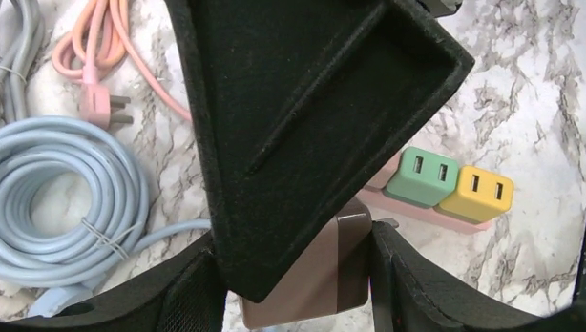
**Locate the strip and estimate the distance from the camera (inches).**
433,217, 12.6in

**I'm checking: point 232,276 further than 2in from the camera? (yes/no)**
yes

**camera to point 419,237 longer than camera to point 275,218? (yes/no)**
yes

